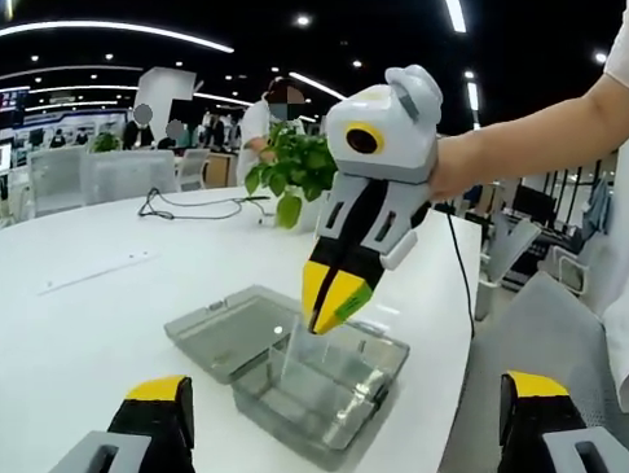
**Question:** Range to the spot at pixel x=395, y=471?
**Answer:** 15.9 centimeters.

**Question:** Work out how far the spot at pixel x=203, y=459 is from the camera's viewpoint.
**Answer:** 15.2 centimeters.

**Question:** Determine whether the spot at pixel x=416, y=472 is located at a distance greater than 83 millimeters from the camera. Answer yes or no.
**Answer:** Yes.

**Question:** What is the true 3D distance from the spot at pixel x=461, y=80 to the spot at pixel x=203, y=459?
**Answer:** 500.9 centimeters.

